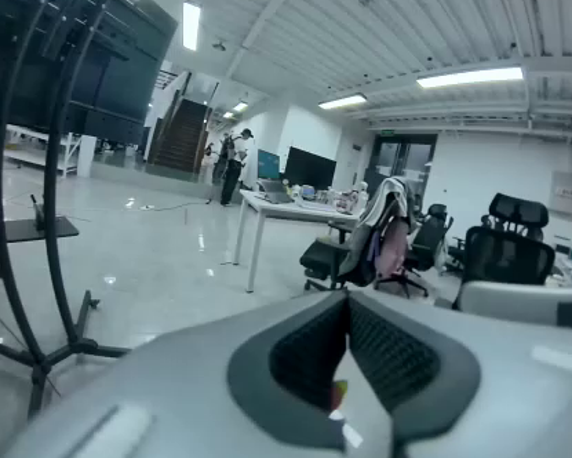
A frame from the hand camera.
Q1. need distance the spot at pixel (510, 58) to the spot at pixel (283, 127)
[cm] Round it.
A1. 350

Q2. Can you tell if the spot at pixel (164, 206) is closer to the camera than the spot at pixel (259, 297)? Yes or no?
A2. No.

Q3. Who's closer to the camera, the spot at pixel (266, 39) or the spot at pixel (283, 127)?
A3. spot at pixel (266, 39)

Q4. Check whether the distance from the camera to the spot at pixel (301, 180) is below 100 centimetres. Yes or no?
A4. No.

